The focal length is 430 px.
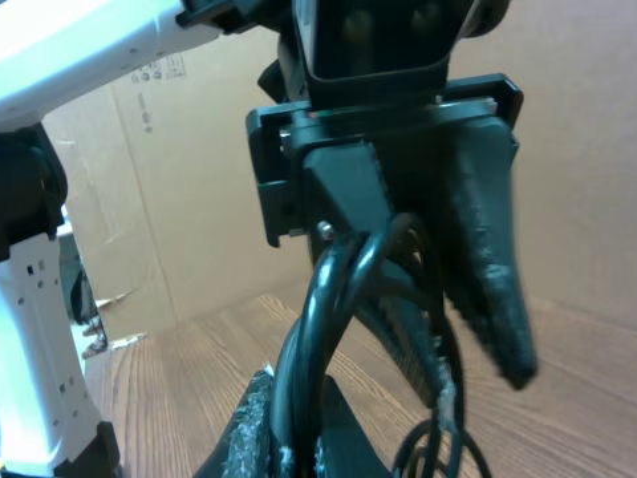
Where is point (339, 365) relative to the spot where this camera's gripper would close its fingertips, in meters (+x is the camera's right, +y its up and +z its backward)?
(0.036, -0.174, -0.614)

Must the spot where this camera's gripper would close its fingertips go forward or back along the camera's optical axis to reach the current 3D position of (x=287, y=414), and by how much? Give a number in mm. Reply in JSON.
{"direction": "back", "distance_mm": 24}

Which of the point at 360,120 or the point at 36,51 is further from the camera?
the point at 36,51

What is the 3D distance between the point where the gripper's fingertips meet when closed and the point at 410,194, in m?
0.086

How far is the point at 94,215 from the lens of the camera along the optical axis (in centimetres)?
84.9

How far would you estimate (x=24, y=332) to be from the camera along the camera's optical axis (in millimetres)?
316

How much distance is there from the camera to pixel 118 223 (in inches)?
34.31

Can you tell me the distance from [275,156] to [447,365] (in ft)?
0.297

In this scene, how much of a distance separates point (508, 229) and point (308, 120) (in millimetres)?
74

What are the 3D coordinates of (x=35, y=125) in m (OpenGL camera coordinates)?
(-0.209, 0.084, -0.310)

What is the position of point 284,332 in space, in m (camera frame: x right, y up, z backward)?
(-0.067, -0.184, -0.848)

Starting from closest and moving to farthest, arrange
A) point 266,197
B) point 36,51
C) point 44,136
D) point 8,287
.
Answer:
point 266,197 < point 36,51 < point 8,287 < point 44,136

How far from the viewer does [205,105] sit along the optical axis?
0.907 m

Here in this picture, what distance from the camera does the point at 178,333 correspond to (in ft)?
3.030

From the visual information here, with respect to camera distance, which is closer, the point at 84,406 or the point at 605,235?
the point at 84,406

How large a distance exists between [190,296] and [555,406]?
73.5 centimetres

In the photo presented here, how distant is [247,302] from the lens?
40.24 inches

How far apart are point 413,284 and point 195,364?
2.475ft

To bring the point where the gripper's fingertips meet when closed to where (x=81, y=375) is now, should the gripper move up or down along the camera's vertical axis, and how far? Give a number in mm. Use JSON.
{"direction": "down", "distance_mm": 85}

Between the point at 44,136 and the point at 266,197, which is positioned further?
the point at 44,136

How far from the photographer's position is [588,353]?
627 millimetres

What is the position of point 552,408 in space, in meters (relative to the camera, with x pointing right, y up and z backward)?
(0.290, -0.210, -0.538)

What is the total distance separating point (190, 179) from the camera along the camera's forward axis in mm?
921

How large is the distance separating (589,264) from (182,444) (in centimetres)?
68.1

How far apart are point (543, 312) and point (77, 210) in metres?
0.886

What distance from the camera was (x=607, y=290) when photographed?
0.688 meters

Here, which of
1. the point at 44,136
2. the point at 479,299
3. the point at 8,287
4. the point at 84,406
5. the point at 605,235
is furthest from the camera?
the point at 605,235
